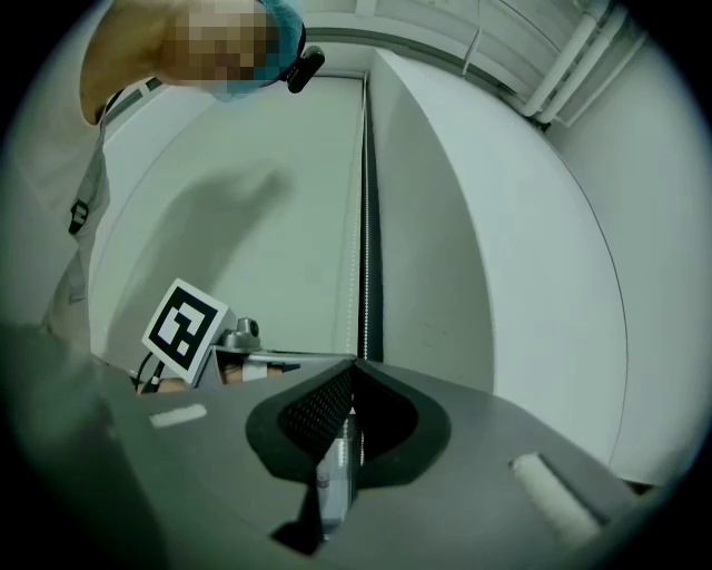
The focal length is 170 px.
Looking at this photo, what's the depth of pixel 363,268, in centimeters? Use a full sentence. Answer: The distance from the camera to pixel 363,268 comes out to 32.2 centimeters.
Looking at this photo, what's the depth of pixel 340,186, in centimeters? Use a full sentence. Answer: The distance from the camera to pixel 340,186 comes out to 35.9 centimeters.
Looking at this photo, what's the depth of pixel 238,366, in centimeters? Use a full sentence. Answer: The distance from the camera to pixel 238,366 comes out to 11.4 centimeters.
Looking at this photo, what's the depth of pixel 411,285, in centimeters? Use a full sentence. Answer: The distance from the camera to pixel 411,285 comes out to 18.9 centimeters.
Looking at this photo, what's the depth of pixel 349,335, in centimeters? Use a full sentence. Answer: The distance from the camera to pixel 349,335 comes out to 29.1 centimeters.
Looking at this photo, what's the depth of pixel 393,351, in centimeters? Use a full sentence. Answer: The distance from the camera to pixel 393,351 comes out to 23.2 centimeters.
